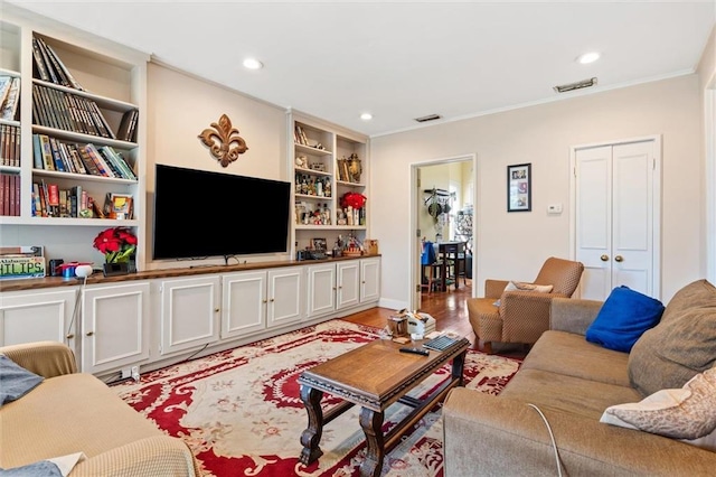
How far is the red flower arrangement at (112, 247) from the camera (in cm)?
281.1
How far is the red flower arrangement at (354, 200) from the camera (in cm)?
520.9
